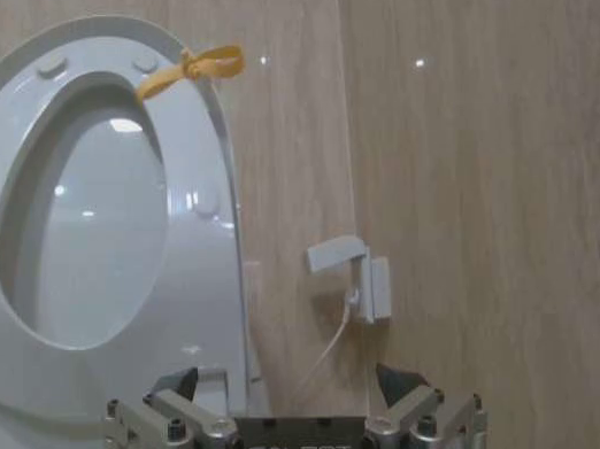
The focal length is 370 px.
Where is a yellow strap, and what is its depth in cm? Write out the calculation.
Pixel: (223, 62)
Edge pixels: (144, 80), (242, 54)
Size in pixels = sqrt((242 - 144)**2 + (80 - 54)**2) = 101 px
Real size ~ 14.0 cm
Depth = focal length * real size / size in pixels = 370 * 14.0 / 101 = 51.3 cm
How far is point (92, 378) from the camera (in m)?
0.406
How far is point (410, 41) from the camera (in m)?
0.573
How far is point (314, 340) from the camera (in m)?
0.786
